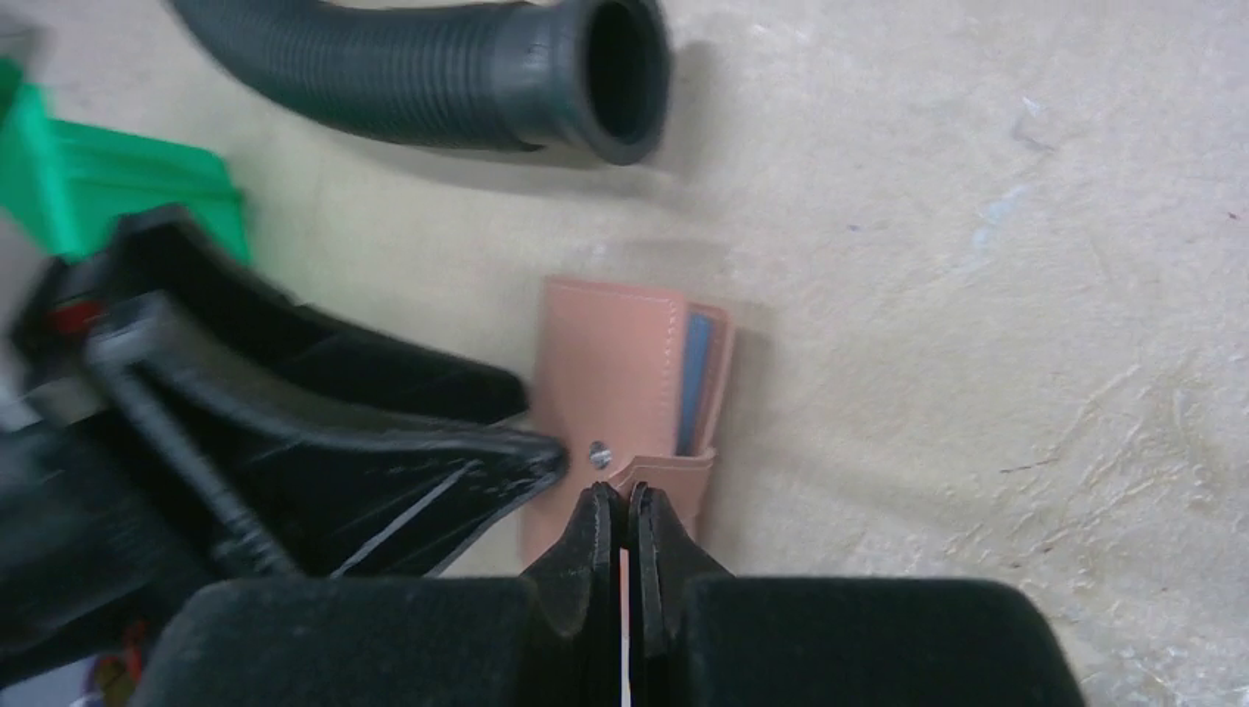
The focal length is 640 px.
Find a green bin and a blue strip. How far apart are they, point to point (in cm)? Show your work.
Green bin: pixel (118, 183), depth ~ 28.0 cm
Blue strip: pixel (692, 380), depth ~ 18.7 cm
Offset across the image ~ 26.0 cm
Depth offset = 28.0 - 18.7 = 9.3 cm
Straight-line distance = sqrt(offset across the image**2 + depth offset**2) = sqrt(26.0**2 + 9.3**2) = 27.6 cm
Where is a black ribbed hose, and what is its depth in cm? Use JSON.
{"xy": [444, 67], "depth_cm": 19.9}
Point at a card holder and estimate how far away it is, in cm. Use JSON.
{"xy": [611, 370], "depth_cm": 19.3}
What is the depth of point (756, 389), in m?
0.20
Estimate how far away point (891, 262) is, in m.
0.18
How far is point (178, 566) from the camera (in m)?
0.14
